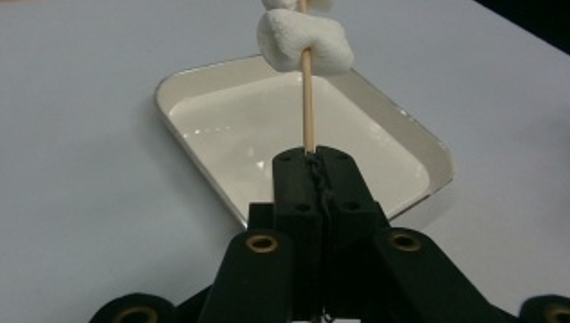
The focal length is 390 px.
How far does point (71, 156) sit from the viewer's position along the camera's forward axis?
0.681 ft

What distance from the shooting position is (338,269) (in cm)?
8.1

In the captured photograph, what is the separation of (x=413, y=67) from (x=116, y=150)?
0.271m

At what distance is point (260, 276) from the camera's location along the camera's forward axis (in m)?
0.064

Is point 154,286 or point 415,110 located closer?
point 154,286

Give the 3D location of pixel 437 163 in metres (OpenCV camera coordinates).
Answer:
(0.098, 0.001, 0.256)

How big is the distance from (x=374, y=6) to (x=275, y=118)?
0.252 metres

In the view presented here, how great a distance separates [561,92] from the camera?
399 mm

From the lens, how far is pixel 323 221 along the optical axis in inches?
3.24

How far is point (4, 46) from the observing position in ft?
0.842

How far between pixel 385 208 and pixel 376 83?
0.137 m

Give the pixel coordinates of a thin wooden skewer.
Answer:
[307,105]

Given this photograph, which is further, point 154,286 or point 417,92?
point 417,92

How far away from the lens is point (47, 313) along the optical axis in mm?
152

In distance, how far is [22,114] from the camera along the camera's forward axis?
0.721 feet

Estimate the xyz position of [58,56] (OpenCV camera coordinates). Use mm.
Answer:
(-154, -71, 262)

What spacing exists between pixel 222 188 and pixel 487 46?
369 millimetres

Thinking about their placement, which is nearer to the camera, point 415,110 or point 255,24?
point 415,110
